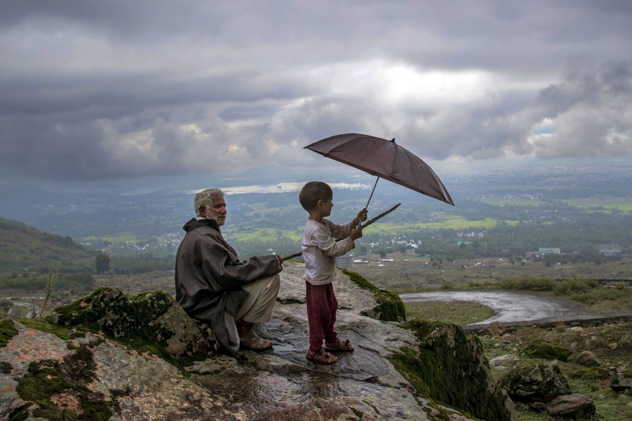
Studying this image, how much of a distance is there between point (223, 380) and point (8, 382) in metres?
2.20

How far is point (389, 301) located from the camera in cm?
1107

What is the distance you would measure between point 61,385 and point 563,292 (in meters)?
24.8

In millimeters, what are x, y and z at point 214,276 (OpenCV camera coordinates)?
(-1264, 831, 6796)

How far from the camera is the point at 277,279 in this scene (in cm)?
699

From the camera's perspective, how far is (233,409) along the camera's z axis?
17.3 feet

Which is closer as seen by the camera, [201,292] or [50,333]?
[50,333]

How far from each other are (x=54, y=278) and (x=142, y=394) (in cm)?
444

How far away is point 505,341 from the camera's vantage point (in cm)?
1601

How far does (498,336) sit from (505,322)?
1.80m

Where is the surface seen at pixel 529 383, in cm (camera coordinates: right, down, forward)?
(422, 342, 1043)

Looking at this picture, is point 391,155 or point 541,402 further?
point 541,402

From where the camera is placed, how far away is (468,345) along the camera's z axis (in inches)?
340

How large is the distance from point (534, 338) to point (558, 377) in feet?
19.3

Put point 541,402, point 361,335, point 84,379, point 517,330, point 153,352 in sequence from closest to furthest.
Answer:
point 84,379, point 153,352, point 361,335, point 541,402, point 517,330

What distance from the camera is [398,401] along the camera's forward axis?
5.98 metres

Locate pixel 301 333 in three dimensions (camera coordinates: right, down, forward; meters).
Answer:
(-0.23, 1.93, 8.45)

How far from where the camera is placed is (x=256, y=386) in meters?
5.91

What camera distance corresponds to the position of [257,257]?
22.2 feet

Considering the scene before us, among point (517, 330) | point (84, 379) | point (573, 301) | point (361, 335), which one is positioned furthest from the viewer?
point (573, 301)

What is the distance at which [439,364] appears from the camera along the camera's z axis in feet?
26.2

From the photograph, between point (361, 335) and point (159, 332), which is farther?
point (361, 335)

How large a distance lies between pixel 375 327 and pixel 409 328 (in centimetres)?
57
